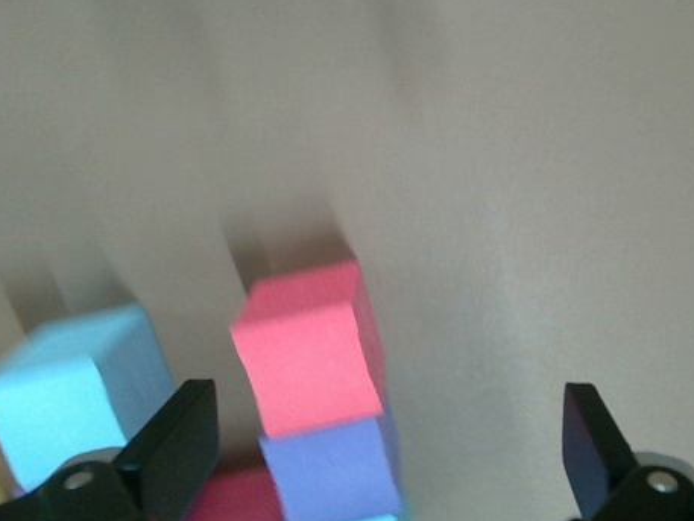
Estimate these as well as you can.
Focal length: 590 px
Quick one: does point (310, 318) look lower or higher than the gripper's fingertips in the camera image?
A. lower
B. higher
B.
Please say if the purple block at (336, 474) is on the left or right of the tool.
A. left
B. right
A.
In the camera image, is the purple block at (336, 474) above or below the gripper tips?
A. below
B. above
A.
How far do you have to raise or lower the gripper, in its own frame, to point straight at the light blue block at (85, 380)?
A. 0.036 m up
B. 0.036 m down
B.
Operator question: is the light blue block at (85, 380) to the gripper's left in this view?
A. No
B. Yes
B.
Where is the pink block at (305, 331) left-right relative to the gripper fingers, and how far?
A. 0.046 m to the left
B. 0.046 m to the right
A.
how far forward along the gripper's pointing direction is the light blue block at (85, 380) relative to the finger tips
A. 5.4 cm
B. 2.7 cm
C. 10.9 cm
C.
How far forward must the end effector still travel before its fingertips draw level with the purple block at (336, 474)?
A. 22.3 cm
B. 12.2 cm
B.
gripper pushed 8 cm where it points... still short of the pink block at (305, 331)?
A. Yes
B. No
A.
